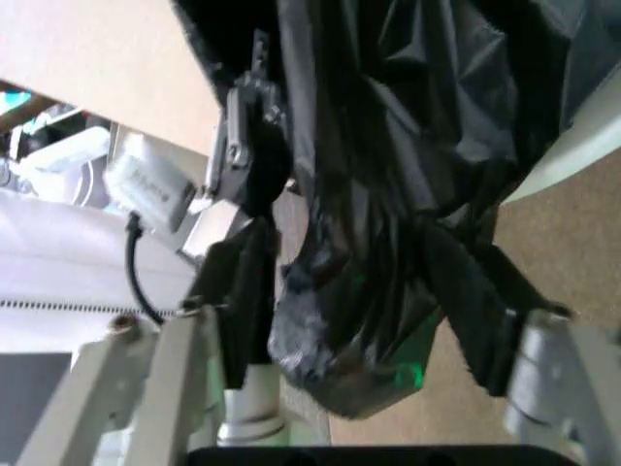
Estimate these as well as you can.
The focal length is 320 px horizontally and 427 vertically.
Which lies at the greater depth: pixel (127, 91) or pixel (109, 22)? pixel (127, 91)
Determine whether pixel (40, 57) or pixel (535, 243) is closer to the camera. pixel (535, 243)
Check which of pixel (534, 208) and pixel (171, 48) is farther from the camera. pixel (171, 48)
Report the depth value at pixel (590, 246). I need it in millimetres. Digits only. 426
